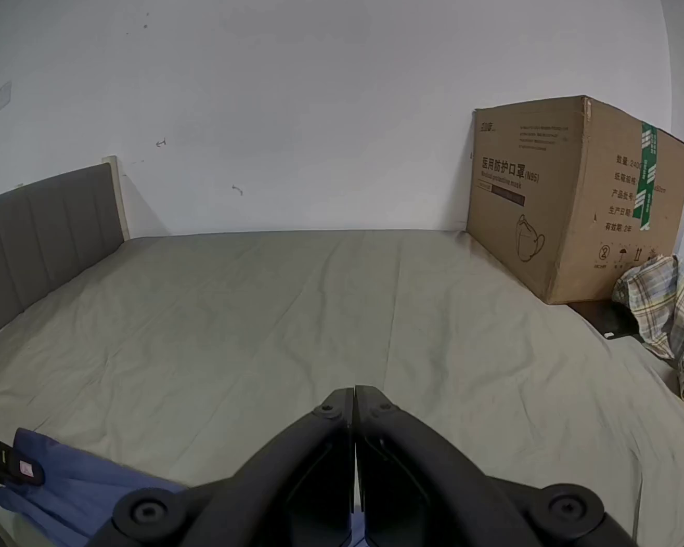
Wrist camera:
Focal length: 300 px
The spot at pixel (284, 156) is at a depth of 104.0 cm.
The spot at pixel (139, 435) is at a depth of 31.0 cm.
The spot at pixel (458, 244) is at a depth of 98.1 cm.
